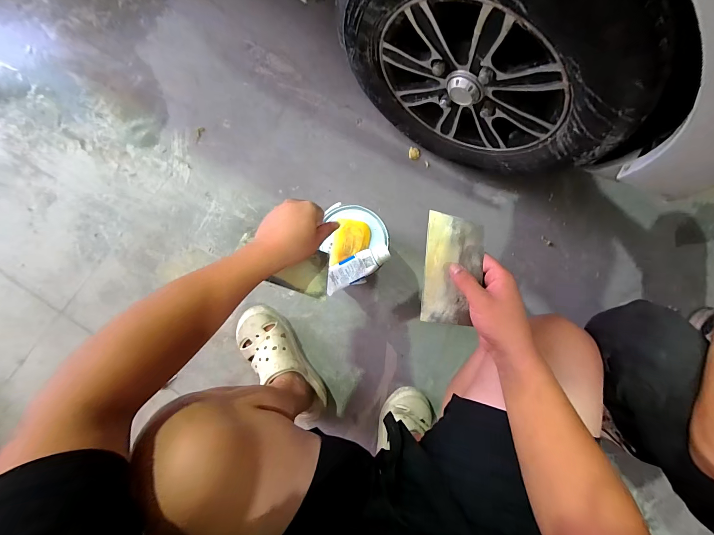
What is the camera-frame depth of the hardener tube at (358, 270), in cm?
59.5
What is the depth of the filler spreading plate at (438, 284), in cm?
41.2
